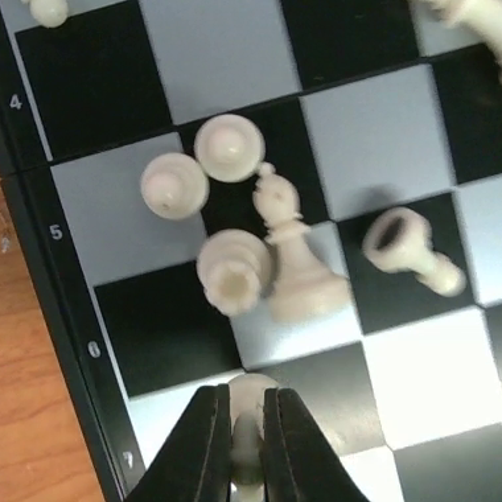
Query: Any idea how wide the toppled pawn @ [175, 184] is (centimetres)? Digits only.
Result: 1.6
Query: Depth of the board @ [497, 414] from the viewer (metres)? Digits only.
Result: 0.137
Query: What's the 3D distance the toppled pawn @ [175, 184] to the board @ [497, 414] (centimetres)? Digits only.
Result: 10.4
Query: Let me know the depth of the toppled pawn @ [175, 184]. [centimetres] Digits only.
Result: 12.1
